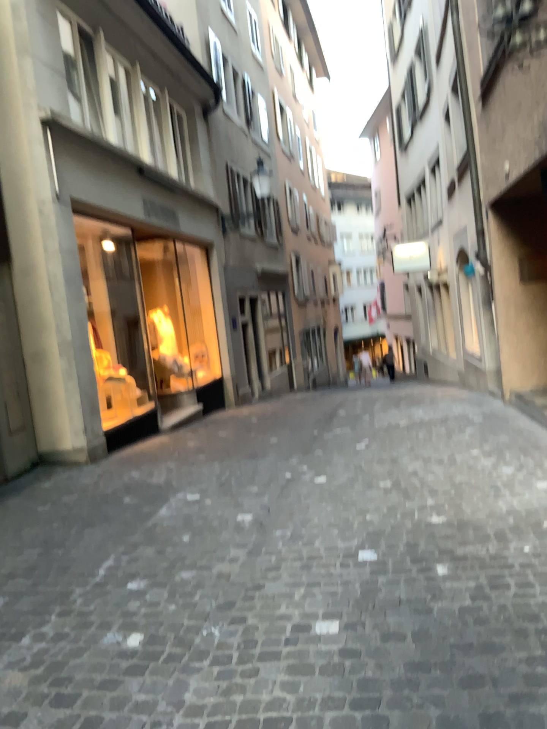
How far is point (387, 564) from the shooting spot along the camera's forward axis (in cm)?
307

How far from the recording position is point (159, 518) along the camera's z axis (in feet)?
13.8

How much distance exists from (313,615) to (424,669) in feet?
2.00

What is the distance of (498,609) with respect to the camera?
2492 mm

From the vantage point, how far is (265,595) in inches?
115

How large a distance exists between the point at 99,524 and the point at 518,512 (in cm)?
269

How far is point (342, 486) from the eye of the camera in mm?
4566

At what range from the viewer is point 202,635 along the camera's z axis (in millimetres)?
2623

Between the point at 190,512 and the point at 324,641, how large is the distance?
201cm

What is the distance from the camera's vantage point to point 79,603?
3.00 m

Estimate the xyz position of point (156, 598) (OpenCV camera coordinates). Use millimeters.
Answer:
(-567, 1187, 3000)

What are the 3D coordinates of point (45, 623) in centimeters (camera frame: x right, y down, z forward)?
(-105, 124, 283)

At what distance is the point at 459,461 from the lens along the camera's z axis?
4.79 meters

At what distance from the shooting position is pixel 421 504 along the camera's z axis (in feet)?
12.9

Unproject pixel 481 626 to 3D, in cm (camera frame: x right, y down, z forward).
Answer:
(82, 105, 238)
